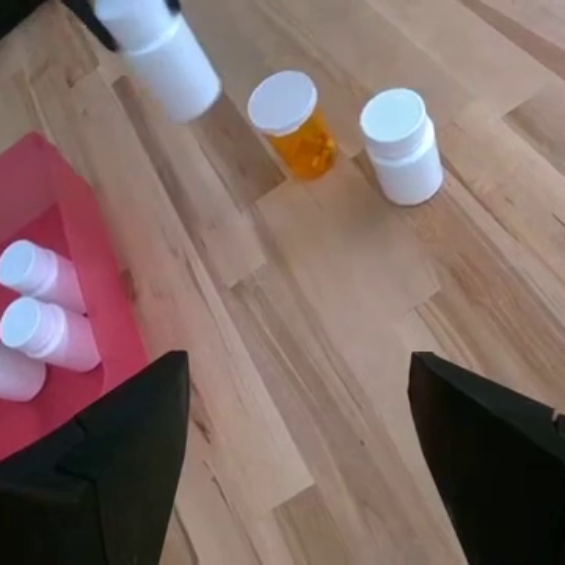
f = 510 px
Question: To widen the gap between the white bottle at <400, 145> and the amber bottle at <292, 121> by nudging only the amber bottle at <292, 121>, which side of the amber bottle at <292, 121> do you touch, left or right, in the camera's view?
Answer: Right.

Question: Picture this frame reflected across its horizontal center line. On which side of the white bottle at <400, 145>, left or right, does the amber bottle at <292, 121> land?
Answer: Left.

